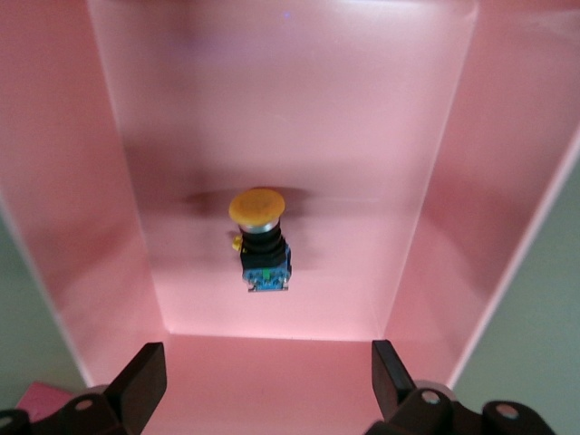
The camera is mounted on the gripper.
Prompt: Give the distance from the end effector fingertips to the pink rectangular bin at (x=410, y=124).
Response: About 16.5 cm.

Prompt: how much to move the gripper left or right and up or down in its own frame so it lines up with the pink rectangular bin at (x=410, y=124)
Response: 8.9 cm to the right, then 11.3 cm up.

